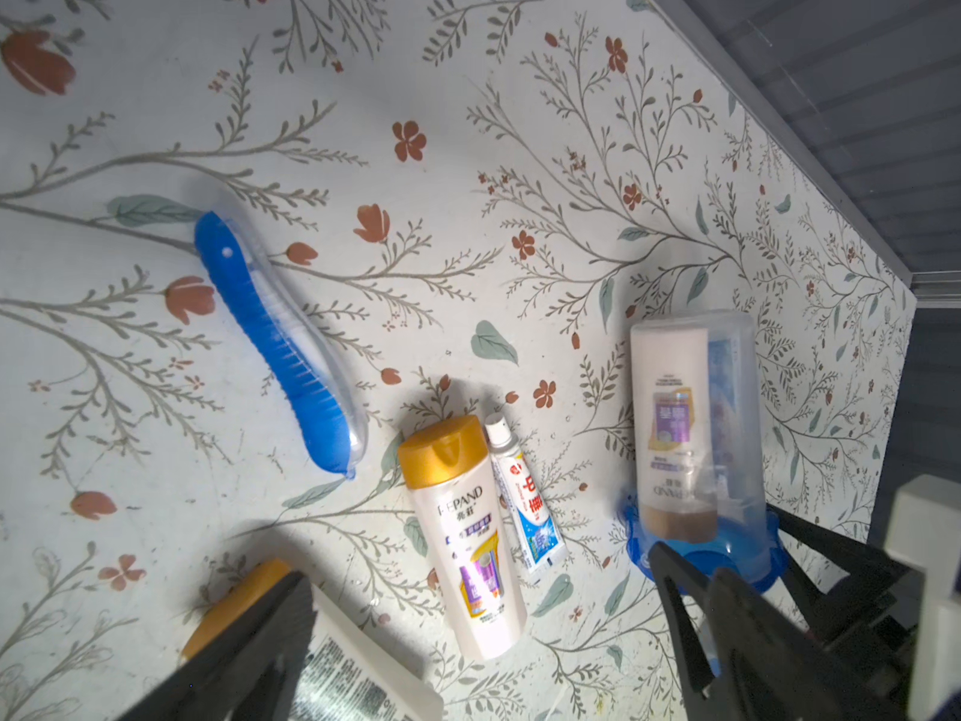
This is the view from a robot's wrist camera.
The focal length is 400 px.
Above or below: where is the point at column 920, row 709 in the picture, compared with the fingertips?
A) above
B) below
B
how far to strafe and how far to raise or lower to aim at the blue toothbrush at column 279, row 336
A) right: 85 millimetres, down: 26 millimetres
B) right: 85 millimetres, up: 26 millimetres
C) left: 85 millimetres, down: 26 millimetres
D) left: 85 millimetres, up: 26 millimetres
D
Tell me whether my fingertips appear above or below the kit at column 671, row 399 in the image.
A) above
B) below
B
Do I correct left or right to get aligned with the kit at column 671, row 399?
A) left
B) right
B
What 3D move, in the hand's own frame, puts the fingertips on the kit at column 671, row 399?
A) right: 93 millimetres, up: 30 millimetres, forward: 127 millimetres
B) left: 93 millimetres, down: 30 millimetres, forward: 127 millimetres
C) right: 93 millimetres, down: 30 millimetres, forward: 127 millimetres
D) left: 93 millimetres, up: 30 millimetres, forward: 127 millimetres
C
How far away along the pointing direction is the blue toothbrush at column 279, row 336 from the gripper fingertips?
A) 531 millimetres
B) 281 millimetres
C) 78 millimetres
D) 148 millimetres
C
